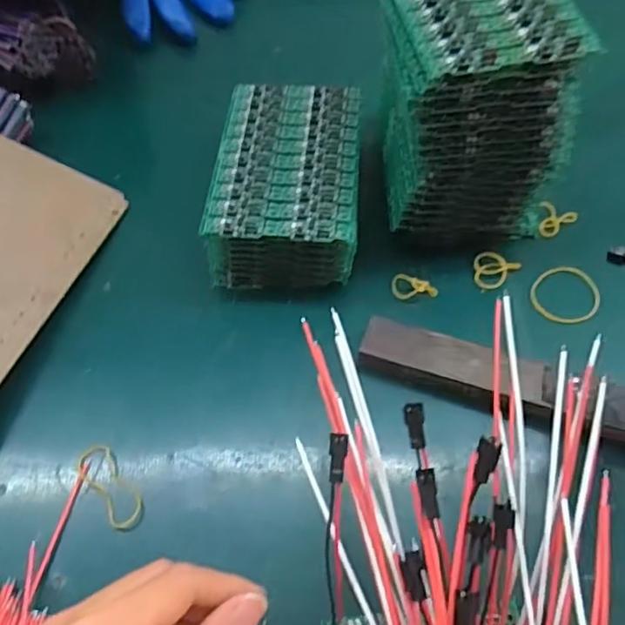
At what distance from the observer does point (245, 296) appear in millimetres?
402

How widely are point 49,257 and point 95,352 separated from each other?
75mm

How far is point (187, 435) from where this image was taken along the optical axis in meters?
0.352

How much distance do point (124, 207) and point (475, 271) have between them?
0.835 ft

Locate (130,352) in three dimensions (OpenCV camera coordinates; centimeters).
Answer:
(-11.5, 2.6, 38.1)

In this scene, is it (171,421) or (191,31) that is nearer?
(171,421)

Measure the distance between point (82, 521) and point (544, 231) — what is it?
13.71 inches

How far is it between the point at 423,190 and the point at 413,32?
92 millimetres

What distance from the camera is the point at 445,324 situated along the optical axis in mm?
383

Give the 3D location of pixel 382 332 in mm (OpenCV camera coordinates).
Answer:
(42, 12, 357)

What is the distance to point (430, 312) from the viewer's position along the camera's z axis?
38.9cm

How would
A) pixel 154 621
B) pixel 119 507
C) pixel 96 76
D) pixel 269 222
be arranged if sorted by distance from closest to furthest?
pixel 154 621 < pixel 119 507 < pixel 269 222 < pixel 96 76

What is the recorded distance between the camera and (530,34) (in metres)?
0.311

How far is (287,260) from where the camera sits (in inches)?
14.74

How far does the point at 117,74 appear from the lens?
20.44 inches

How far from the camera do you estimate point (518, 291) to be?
39.4 centimetres

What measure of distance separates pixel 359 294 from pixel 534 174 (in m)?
0.131

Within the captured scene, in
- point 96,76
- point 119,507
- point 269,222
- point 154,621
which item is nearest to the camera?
point 154,621

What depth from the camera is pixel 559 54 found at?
0.304 metres

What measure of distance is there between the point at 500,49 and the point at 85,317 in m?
0.291

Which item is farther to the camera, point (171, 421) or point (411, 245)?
point (411, 245)

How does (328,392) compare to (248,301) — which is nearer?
(328,392)

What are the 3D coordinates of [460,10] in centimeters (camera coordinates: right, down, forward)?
(8.0, -16.2, 32.3)
